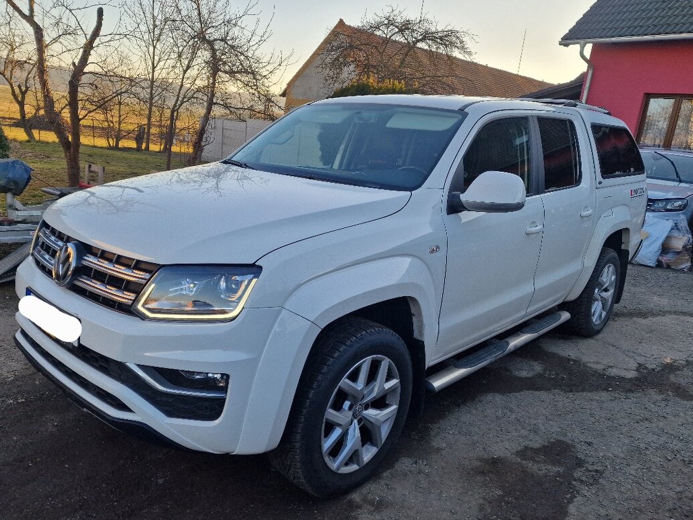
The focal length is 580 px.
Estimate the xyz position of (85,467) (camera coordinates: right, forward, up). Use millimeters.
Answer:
(-1263, 2808, -1004)

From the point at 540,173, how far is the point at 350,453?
2.25m

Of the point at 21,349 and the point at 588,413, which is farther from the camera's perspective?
the point at 588,413

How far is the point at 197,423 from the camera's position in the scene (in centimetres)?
218

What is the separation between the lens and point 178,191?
2.88 m

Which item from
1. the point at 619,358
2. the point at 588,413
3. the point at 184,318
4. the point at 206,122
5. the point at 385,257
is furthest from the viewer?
the point at 206,122

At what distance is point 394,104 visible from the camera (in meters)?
3.69

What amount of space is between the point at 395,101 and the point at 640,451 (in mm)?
2576

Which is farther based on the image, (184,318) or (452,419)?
(452,419)

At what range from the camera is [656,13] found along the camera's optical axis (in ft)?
42.1

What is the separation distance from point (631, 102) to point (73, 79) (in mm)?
11398

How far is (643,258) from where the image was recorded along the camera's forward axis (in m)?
8.69

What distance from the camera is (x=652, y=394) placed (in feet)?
13.8

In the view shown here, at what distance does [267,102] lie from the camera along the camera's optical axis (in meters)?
9.93

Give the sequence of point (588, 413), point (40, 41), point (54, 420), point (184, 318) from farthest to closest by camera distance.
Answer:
point (40, 41) > point (588, 413) > point (54, 420) > point (184, 318)

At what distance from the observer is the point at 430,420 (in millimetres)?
3564

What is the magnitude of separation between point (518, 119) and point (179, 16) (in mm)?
7205

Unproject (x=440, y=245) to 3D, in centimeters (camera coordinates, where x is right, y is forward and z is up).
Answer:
(47, 292, 7)

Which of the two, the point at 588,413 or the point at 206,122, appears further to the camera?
the point at 206,122

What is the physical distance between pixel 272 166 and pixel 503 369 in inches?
92.4

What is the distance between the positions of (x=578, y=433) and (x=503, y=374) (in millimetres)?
845

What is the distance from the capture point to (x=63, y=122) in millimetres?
8095

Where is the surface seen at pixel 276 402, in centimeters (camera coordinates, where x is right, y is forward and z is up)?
(-27, 222, -55)
